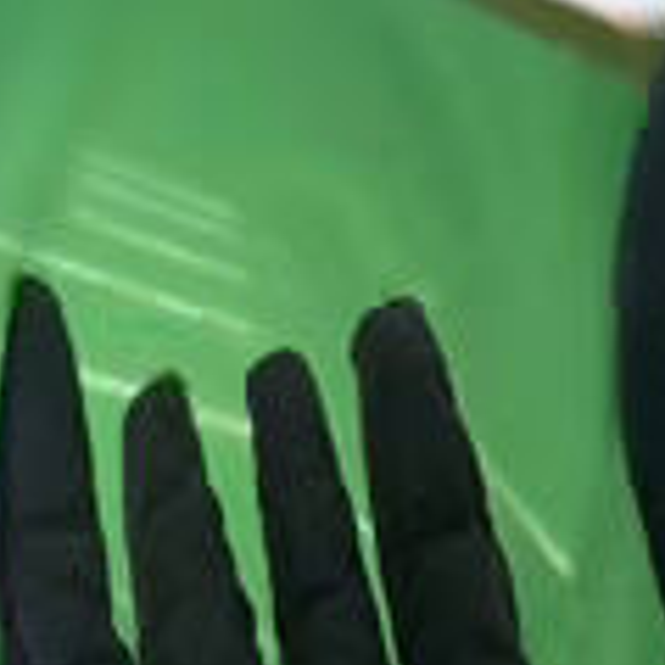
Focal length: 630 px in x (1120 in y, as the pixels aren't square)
Question: Distance of pixel <589, 181> from the lens?
1) 211.9 centimeters
2) 117.9 centimeters
Answer: 2) 117.9 centimeters

Question: What is the distance between the camera and pixel <170, 282>?
1) 109.0 centimeters
2) 202.8 centimeters
Answer: 1) 109.0 centimeters

Question: Is pixel <97, 47> more in the foreground than pixel <488, 366>?
1) Yes
2) No
Answer: 1) Yes

Question: How far away from the viewer does pixel <539, 226> sit?
1) 254.7 centimeters
2) 118.0 centimeters
Answer: 2) 118.0 centimeters

Question: What's the camera depth reading for pixel <421, 293>?
1) 217.4 centimeters
2) 116.8 centimeters
Answer: 2) 116.8 centimeters

